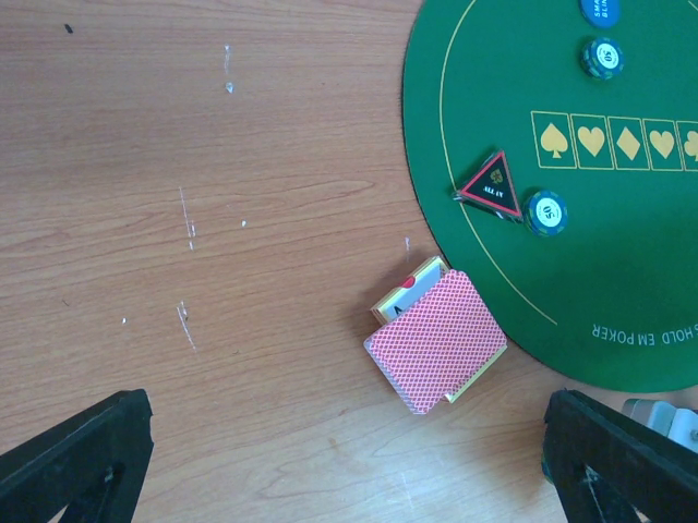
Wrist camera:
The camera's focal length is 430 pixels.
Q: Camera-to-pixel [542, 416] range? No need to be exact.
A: Roughly 35 cm.
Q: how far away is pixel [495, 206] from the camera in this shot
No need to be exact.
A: The camera is 36 cm from pixel [495, 206].
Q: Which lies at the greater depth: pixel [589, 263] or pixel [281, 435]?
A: I'd go with pixel [589, 263].
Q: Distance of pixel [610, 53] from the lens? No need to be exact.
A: Looks like 41 cm.
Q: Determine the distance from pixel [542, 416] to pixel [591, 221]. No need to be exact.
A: About 18 cm.
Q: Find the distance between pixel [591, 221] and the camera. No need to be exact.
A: Maybe 40 cm.
